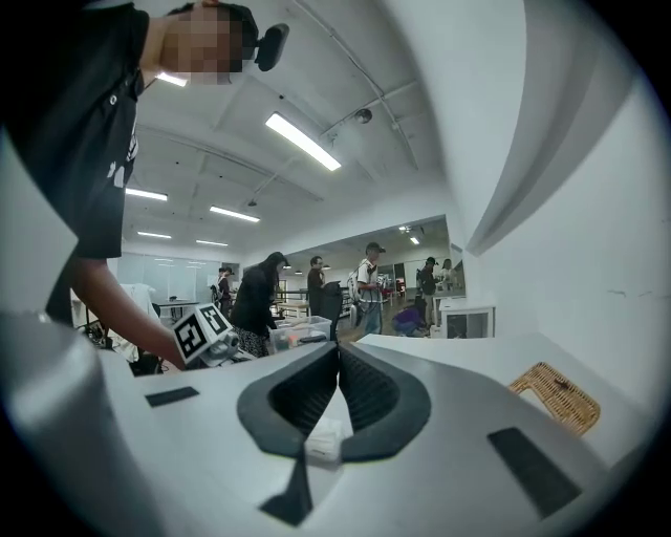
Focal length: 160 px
Looking through the camera, pixel (447, 203) is about 2.19 m away.
The camera sees pixel (277, 168) at a depth of 2.84 m.
Of pixel (406, 257) and pixel (265, 157), the camera is closer to pixel (265, 157).
The image puts pixel (425, 173) at a depth of 2.42 m.
Along the camera's viewing axis, pixel (192, 221) is 4.71 m out.
Pixel (323, 149) has a depth from the camera of 1.82 m.
